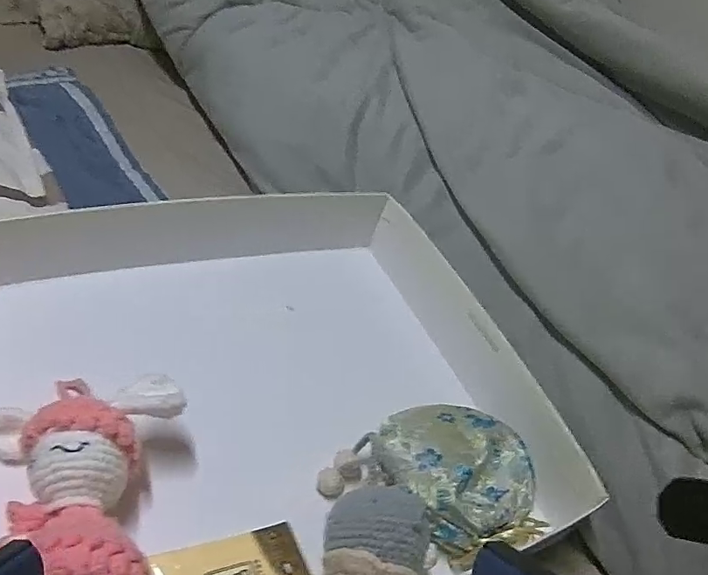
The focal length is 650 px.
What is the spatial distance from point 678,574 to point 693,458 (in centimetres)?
6.6

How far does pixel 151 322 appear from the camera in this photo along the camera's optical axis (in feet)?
1.241

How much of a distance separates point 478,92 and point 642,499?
0.321m

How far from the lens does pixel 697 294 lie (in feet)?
1.218

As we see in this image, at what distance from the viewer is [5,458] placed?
27.5cm

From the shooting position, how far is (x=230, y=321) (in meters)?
0.400

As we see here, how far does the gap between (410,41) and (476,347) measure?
30.2cm

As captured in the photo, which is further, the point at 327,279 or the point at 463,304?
the point at 327,279

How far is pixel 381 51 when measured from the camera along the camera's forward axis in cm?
56.8

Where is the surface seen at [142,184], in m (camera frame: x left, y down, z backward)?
(0.164, -0.085, -0.495)

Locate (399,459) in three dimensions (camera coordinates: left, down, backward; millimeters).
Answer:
(-24, 87, -327)

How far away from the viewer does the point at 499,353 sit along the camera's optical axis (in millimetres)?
400

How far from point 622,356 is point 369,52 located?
35.0 centimetres

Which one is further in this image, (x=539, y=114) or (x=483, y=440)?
(x=539, y=114)

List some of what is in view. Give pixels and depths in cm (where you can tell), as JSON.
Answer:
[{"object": "floral drawstring pouch", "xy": [469, 465], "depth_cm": 32.9}, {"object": "grey duvet", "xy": [521, 64]}, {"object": "pink crochet doll", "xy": [76, 482], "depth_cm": 24.2}, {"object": "white shallow box", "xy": [469, 317], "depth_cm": 42.2}, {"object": "grey crochet toy", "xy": [377, 539], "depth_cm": 26.8}]

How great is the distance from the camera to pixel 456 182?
0.468 meters

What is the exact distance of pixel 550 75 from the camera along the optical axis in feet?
1.908

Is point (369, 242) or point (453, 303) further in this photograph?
point (369, 242)
